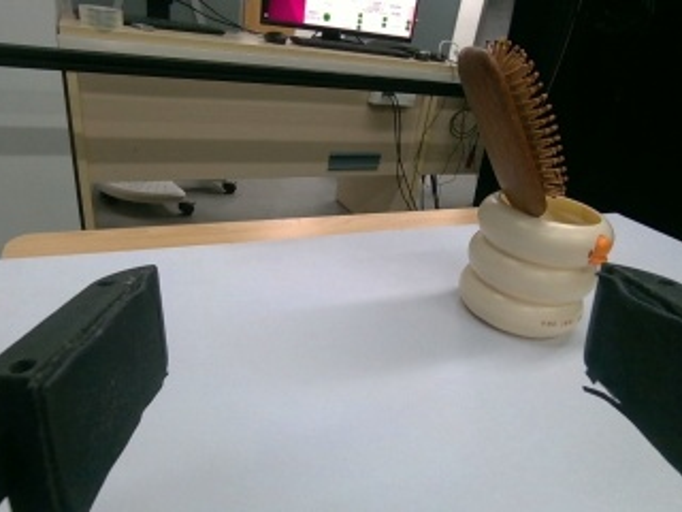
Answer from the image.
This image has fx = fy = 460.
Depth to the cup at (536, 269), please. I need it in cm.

35.2 centimeters

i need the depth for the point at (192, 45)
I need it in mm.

1252 millimeters

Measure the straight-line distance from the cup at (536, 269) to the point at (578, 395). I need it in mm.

93 millimeters

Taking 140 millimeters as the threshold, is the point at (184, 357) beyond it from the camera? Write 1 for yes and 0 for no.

1

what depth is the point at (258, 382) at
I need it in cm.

29.1 centimeters

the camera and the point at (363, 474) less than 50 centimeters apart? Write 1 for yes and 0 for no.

1

